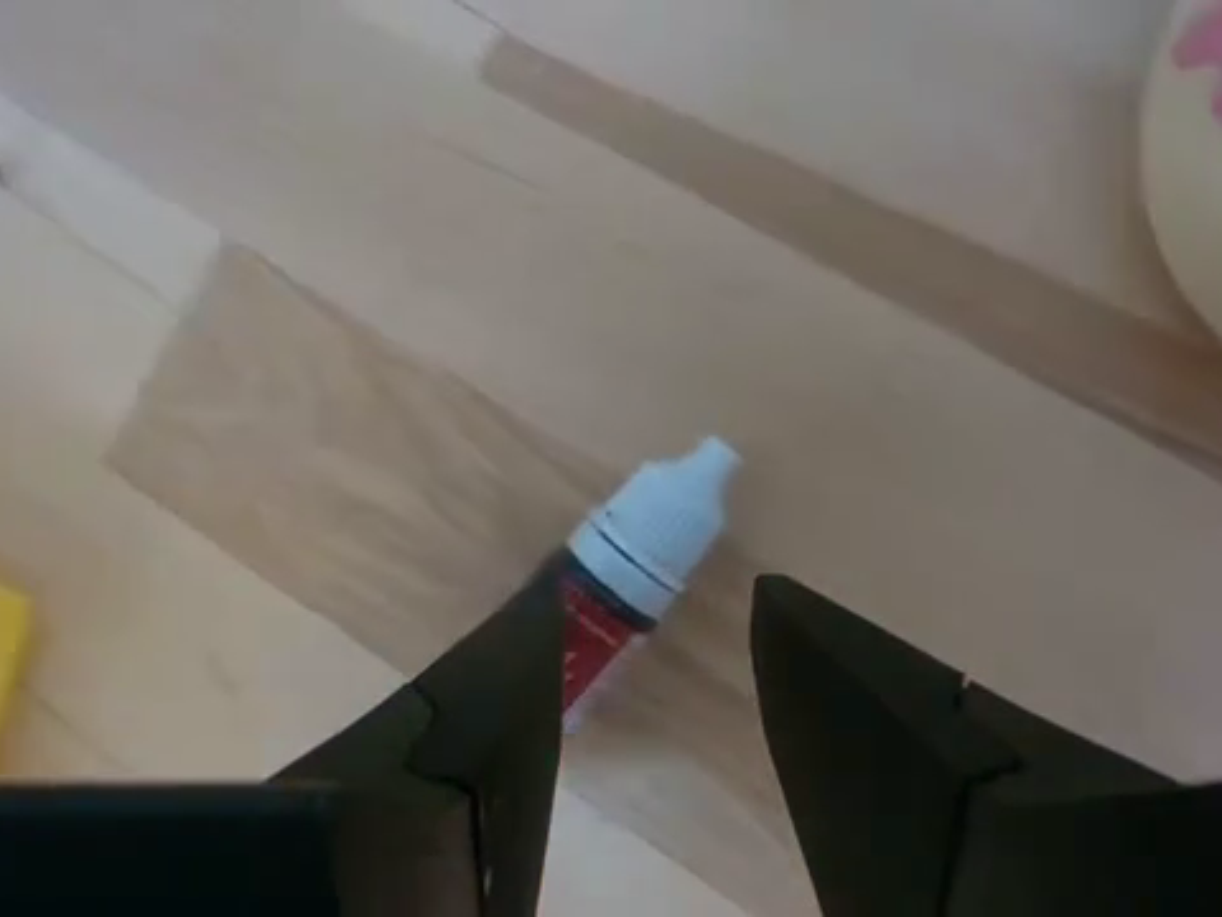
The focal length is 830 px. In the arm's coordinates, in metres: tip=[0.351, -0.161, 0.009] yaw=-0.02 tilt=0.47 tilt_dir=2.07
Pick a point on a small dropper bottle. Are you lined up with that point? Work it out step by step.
Small dropper bottle: at (632, 561)
Where the gripper would land: (678, 602)
Error right in the picture: about -0.006 m
Error up in the picture: about 0.006 m
Picture right, in the arm's axes = (cos(yaw), sin(yaw)) = (cos(-0.02), sin(-0.02)) = (1.000, -0.020)
Picture up, in the arm's axes = (-sin(yaw), cos(yaw)) = (0.020, 1.000)
Move = error right * picture right + error up * picture up = -0.006 * (1.000, -0.020) + 0.006 * (0.020, 1.000) = (-0.006, 0.006) m
New position = tip + move = (0.351, -0.161) + (-0.006, 0.006) = (0.345, -0.155) m
Length of the move = sqrt((-0.006)^2 + 0.006^2) = 0.008 m
Lined up (within 0.02 m)? 0.008 < 0.02, so yes
